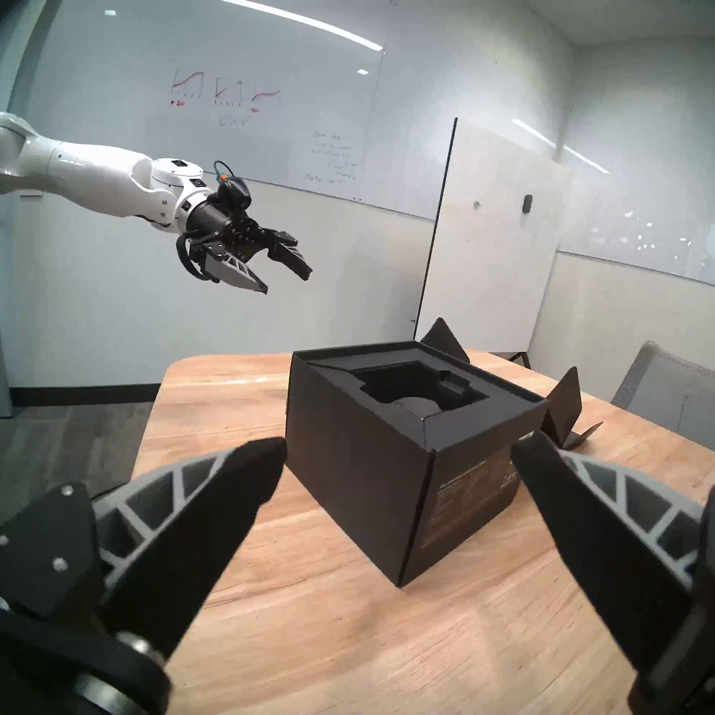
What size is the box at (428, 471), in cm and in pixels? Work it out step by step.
Physical span ≈ 28.9 cm
Endpoints: (287, 411), (507, 505)
Span in pixels = √((507 - 287)² + (505 - 411)²) = 239 px
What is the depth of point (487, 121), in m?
2.309
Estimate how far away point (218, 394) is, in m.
0.583
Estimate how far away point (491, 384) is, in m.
0.443
